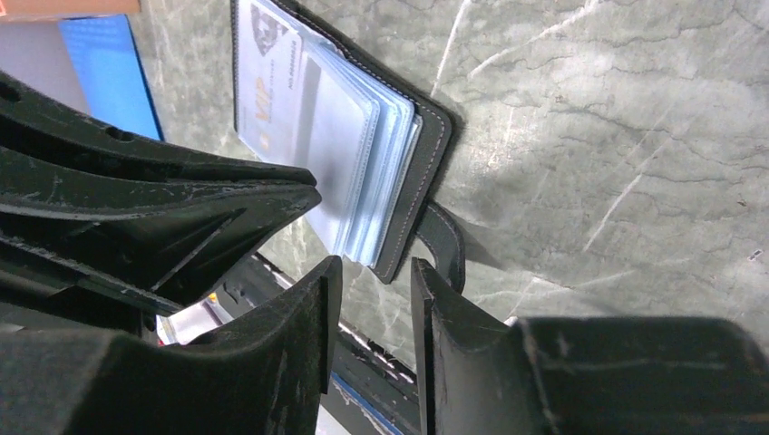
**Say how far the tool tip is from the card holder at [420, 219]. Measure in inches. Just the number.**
1.5

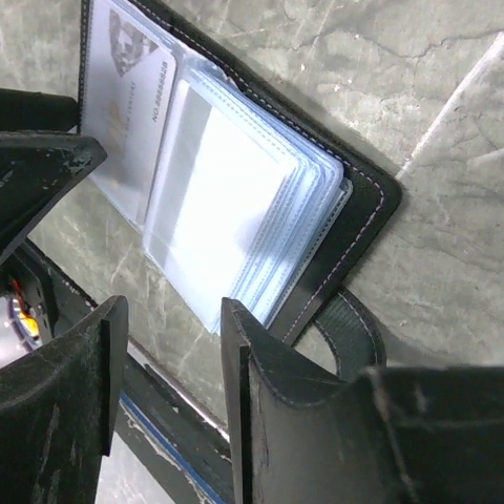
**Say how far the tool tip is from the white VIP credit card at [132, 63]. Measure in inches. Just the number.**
3.8

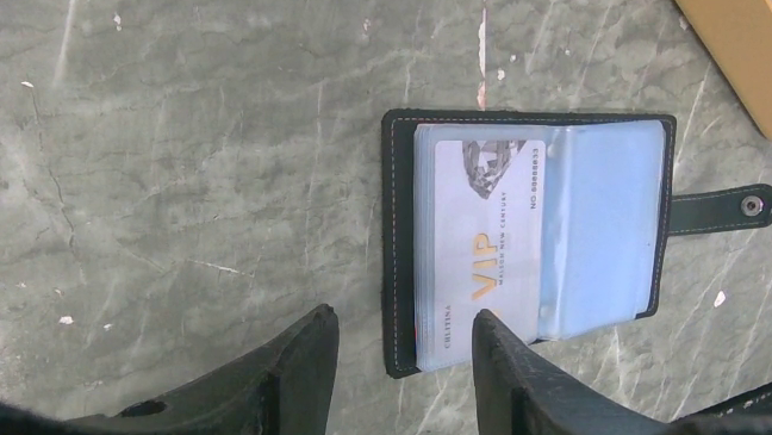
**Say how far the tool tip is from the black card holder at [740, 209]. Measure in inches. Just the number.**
9.0

